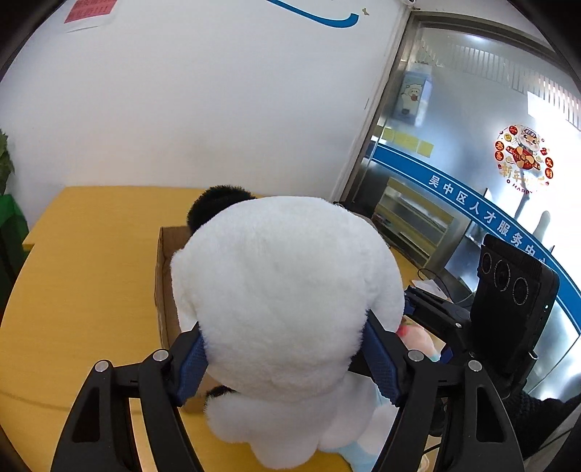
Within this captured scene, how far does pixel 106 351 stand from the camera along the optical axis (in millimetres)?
223

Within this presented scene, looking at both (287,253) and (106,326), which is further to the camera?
(106,326)

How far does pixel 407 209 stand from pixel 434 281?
372 millimetres

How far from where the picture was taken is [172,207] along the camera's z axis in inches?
24.95

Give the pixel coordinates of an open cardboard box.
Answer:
(165, 291)

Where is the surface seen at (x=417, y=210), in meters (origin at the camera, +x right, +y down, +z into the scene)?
(0.622, -0.190, 0.928)

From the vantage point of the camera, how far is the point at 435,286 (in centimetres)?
79.9

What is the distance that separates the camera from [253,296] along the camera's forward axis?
8.9cm

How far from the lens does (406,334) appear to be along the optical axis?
14.88 inches

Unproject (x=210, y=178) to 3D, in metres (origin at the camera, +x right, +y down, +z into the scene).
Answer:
(-0.311, -0.290, 0.835)

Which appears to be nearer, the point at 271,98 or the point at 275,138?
the point at 271,98

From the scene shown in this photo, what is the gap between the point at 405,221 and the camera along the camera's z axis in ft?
3.244

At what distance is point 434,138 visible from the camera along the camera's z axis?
0.797 metres

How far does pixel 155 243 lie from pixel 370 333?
0.518 m

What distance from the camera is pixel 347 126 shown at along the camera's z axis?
0.978 m

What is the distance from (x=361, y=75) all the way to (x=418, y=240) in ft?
2.842

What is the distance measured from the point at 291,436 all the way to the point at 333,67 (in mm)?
1150

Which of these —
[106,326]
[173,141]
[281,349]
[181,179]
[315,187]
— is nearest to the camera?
[281,349]

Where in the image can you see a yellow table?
(83,261)
